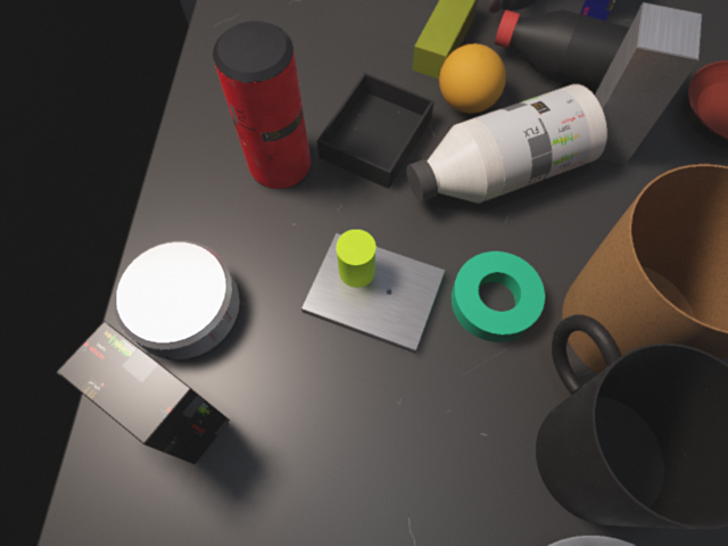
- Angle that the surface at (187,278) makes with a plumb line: 90°
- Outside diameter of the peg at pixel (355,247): 2.8 cm
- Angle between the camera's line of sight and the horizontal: 66°
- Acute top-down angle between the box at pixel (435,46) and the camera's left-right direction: 66°
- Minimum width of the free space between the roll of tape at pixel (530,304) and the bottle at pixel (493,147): 4.2 cm
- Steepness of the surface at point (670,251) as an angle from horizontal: 88°
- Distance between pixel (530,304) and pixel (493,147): 12.0 cm
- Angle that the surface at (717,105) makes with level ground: 0°
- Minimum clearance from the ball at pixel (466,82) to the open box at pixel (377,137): 1.1 cm
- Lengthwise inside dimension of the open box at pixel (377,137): 8.0 cm
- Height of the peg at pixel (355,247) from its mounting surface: 4.1 cm
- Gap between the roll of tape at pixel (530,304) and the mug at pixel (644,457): 2.7 cm
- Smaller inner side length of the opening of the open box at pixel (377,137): 6.4 cm
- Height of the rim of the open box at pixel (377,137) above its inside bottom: 2.2 cm
